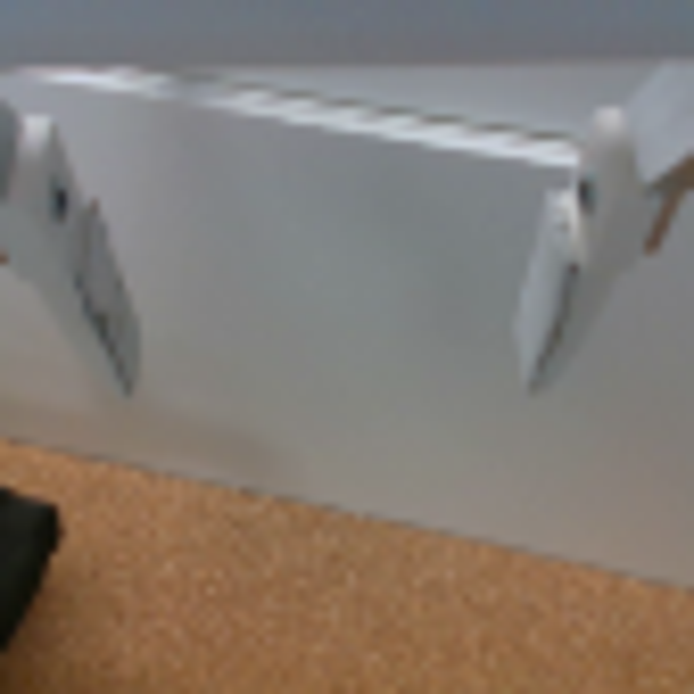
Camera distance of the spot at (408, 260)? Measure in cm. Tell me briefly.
In this image, the depth of the spot at (408, 260) is roughly 39.0 cm.
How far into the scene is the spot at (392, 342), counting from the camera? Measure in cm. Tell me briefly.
From the lens, the spot at (392, 342) is about 42.3 cm away.
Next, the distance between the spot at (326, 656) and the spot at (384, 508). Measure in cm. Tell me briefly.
The straight-line distance between the spot at (326, 656) and the spot at (384, 508) is 9.3 cm.
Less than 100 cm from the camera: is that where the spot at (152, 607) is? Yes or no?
Yes.
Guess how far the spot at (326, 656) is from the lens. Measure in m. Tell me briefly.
The spot at (326, 656) sits 0.437 m from the camera.
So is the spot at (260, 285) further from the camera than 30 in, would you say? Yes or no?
No.
